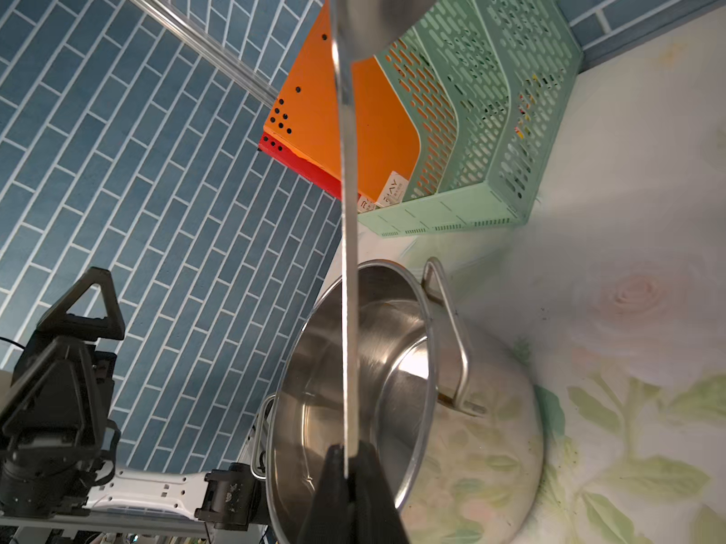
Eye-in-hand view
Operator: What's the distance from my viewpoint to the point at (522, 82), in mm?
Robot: 406 millimetres
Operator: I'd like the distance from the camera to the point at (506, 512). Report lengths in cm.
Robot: 25.1 centimetres
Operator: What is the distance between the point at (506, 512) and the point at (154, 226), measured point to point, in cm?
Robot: 80.8 centimetres
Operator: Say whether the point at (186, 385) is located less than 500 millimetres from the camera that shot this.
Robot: No
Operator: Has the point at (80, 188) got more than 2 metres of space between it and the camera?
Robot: No
